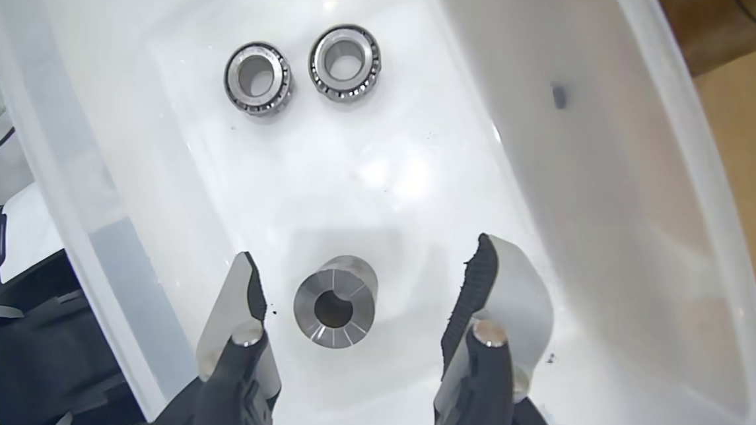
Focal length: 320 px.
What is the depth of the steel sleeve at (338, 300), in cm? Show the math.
Actual size ≈ 3.6 cm
Edges: (295, 296), (375, 305)
Size in the image = sqrt((375 - 295)^2 + (305 - 296)^2) = 81 px
Depth = focal length * actual size / size in the image = 320 * 3.6 / 81 = 14.2 cm
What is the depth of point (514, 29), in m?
0.12
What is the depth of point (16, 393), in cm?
40.6
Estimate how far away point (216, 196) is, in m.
0.19
